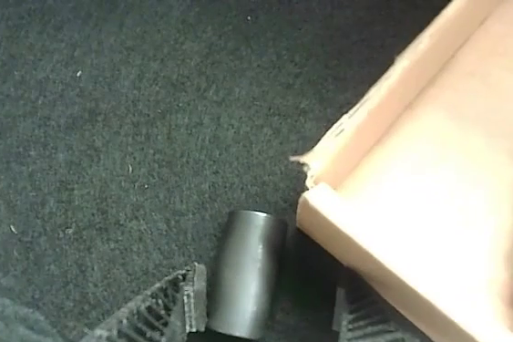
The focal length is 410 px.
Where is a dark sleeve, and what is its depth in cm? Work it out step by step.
Pixel: (246, 274)
Opposite edges: (230, 334), (258, 211)
Size in pixels = sqrt((258 - 230)**2 + (334 - 211)**2) = 126 px
True size ~ 3.7 cm
Depth = focal length * true size / size in pixels = 410 * 3.7 / 126 = 12.0 cm
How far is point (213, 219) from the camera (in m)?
0.135
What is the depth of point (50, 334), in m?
0.136
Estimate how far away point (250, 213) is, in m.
0.125
